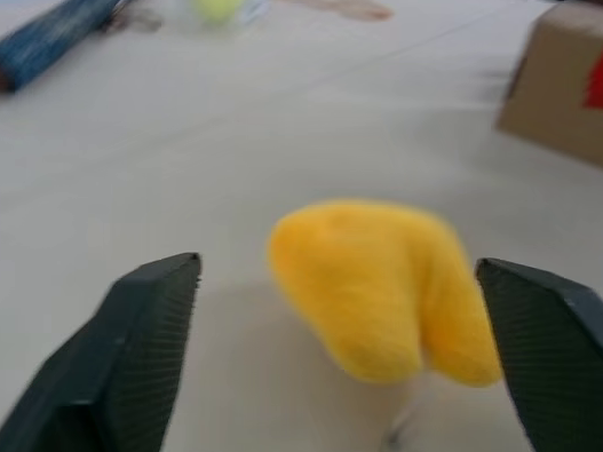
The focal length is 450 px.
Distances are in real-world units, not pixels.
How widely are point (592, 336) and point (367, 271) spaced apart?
3.36 inches

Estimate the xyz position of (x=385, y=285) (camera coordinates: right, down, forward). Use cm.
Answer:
(2.7, 1.9, 14.5)

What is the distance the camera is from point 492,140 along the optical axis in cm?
36.1

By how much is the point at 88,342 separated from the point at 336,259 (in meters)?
0.097

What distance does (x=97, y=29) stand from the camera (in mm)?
450

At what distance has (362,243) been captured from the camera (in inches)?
6.01

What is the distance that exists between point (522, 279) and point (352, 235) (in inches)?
2.96

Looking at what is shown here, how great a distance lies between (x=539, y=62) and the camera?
32.6 centimetres

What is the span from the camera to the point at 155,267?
0.296 feet

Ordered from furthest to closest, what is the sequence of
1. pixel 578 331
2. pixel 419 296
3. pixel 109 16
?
1. pixel 109 16
2. pixel 419 296
3. pixel 578 331

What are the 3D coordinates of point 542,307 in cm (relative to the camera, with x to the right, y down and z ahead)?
(4.1, 1.4, 7.6)

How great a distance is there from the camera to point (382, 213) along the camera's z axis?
0.539ft

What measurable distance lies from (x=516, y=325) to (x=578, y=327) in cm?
1.9

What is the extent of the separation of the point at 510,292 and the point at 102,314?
0.075m

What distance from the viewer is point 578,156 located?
0.336 meters

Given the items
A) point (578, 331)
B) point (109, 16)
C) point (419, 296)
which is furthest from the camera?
point (109, 16)

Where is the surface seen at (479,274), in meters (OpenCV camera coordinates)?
(0.042, 0.011, 0.105)

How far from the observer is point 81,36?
0.415m

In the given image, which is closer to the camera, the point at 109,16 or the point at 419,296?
the point at 419,296

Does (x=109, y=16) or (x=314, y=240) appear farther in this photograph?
(x=109, y=16)

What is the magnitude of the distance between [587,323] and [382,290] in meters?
0.081

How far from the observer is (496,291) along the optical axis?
9.6 cm
